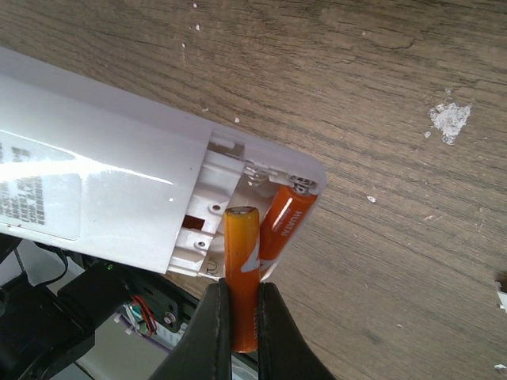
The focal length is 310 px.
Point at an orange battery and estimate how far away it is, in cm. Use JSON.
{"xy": [242, 222], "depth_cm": 8.2}
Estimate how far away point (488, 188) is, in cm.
15.2
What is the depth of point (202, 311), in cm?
7.3
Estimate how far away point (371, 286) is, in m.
0.215
